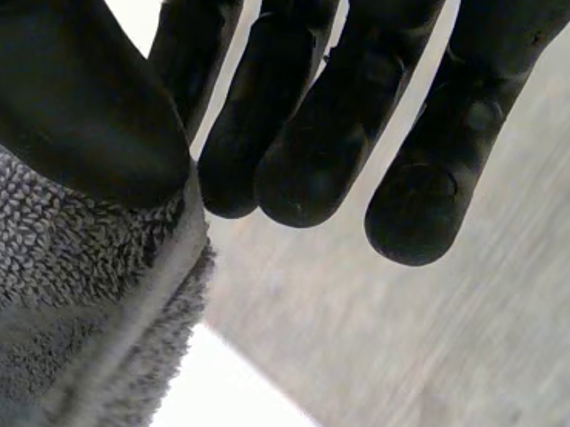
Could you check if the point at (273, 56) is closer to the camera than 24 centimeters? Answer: yes
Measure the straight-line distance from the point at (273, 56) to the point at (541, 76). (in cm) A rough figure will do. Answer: The distance is about 57 centimeters.
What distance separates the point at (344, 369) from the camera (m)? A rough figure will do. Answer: I'd estimate 0.71 meters.
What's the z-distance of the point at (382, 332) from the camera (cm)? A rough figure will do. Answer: The point at (382, 332) sits about 69 centimeters away.
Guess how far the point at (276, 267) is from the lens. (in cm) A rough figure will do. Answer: Close to 79 centimeters.
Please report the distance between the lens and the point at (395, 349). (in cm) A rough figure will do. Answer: Looks like 68 centimeters.
